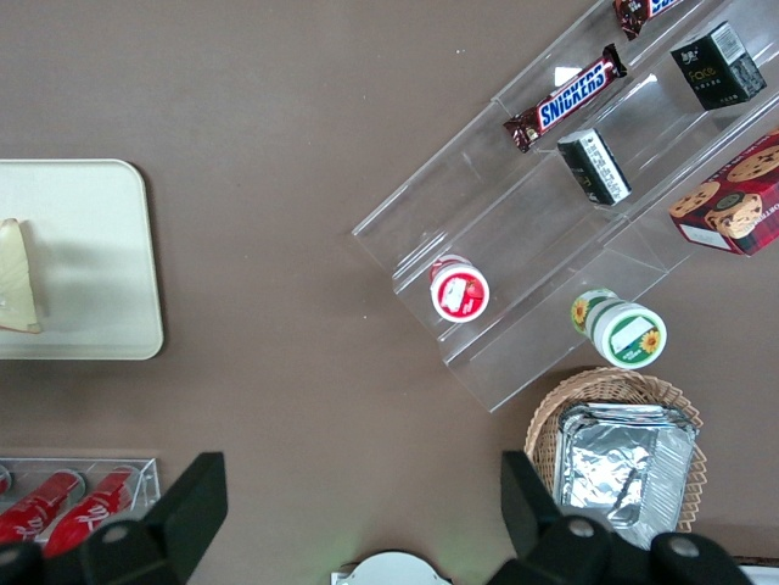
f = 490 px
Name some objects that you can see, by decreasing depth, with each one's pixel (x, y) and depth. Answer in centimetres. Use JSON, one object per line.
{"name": "wicker basket", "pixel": [600, 384], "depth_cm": 63.5}
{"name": "clear plastic tray", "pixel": [523, 221], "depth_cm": 59.4}
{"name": "silver foil package", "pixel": [628, 466], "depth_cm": 59.3}
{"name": "chocolate bar", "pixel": [527, 127], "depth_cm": 49.6}
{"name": "small black box", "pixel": [590, 161], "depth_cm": 42.2}

